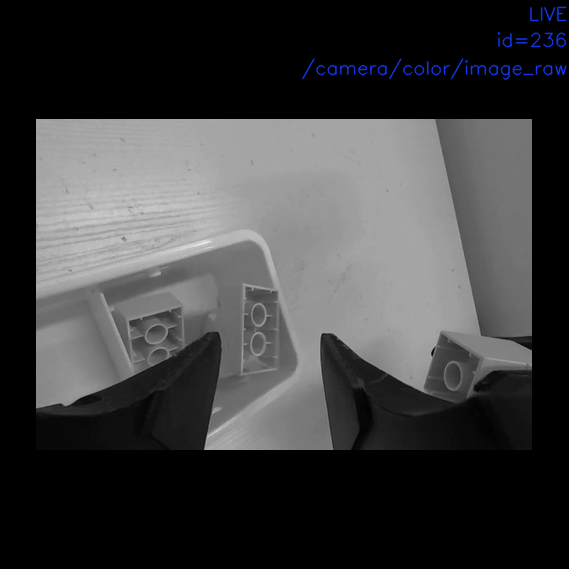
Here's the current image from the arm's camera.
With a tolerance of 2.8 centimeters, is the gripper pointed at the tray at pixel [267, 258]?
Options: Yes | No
Yes
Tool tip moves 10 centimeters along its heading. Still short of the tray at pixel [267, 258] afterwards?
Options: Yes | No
No
